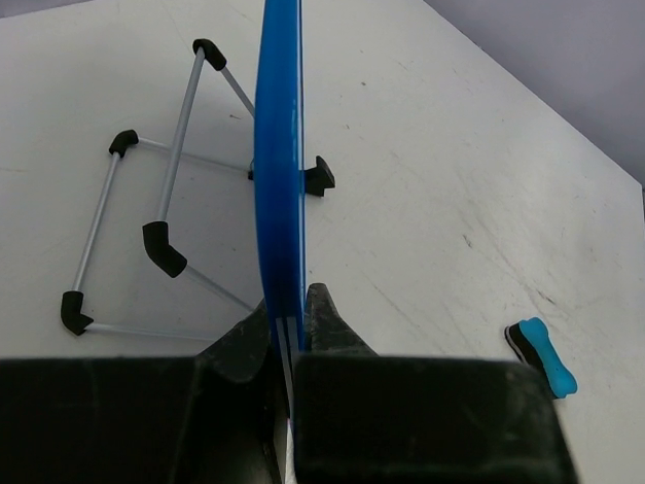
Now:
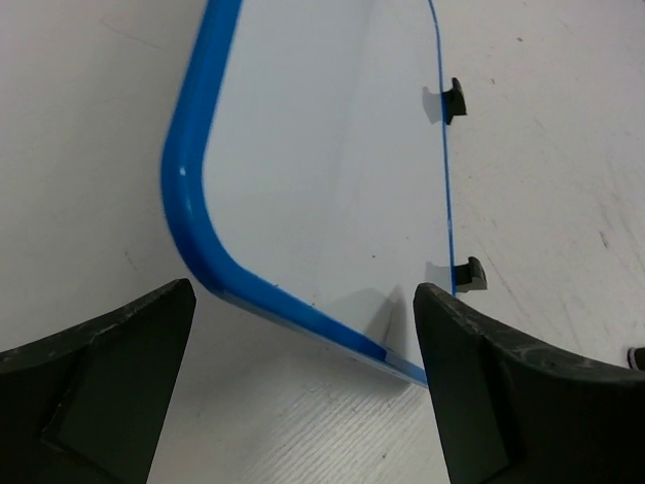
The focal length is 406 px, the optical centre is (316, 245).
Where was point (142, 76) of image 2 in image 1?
[9, 204]
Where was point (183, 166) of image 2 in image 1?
moved
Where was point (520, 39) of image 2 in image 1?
[363, 83]
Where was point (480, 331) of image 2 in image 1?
on the gripper
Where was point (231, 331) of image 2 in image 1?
hidden
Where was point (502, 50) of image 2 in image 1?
[350, 97]
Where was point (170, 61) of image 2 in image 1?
[36, 182]
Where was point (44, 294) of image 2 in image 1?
out of view
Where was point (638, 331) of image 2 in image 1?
[509, 310]
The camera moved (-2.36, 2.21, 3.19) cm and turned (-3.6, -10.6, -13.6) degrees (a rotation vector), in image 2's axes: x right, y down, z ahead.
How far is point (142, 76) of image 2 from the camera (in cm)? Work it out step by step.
In image 1: (9, 204)
Lens distortion: small
With the camera's turn undone = (9, 204) rotated by (3.6, 10.6, 13.6) degrees = (129, 128)
Shift in y = 128 - 76 = 52 px
Pixels from centre = 128 - 245 = -117 px
Depth = (focal length · move down - pixels from centre · move ahead) / shift = (406 · 2.21 - (-117) · 3.19) / 52 = (897.26 - (-373.23)) / 52 = 1270.49 / 52 = 24.4 cm
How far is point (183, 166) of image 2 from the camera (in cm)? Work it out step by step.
In image 1: it moved, so can't triangulate
Estimated depth ≈ 6.6 cm
